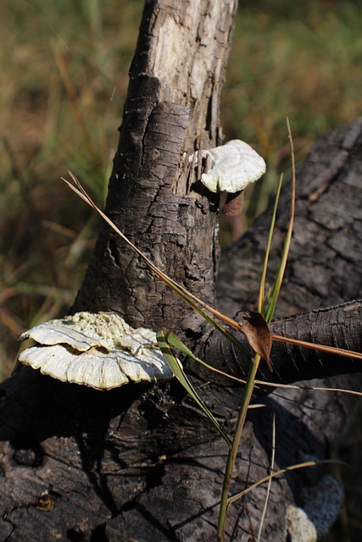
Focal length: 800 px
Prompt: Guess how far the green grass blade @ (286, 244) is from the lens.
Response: Roughly 33.9 cm.

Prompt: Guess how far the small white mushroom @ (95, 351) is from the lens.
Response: Roughly 33.2 cm.

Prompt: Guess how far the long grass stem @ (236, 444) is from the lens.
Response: Roughly 30.5 cm.

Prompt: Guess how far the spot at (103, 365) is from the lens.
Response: Roughly 32.1 cm.

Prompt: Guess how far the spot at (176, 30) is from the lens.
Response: Roughly 35.6 cm.

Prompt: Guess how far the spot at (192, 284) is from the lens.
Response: Roughly 36.4 cm.

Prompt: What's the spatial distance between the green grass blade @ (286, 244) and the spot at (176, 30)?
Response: Roughly 10.8 cm.

